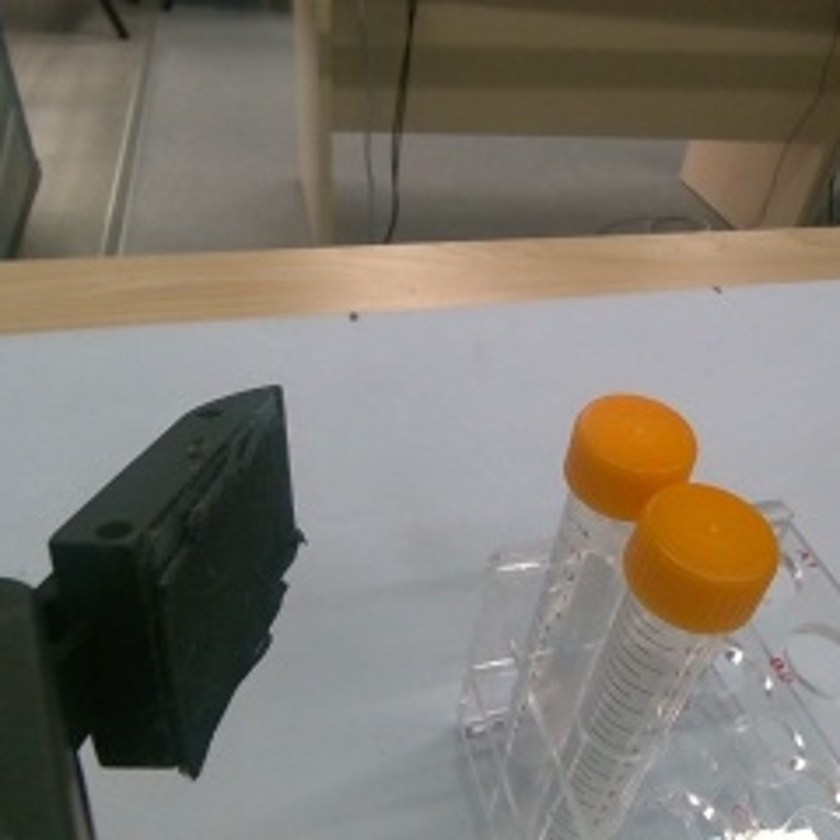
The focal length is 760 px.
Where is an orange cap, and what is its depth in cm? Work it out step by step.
Pixel: (701, 551)
Endpoints: (637, 526), (765, 590)
Apparent size = sqrt((765 - 637)^2 + (590 - 526)^2) = 143 px
Actual size ≈ 2.0 cm
Distance from the camera = focal length * actual size / apparent size = 760 * 2.0 / 143 = 10.6 cm
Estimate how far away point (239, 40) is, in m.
2.94
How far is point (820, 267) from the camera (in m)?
0.50
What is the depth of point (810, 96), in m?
1.59
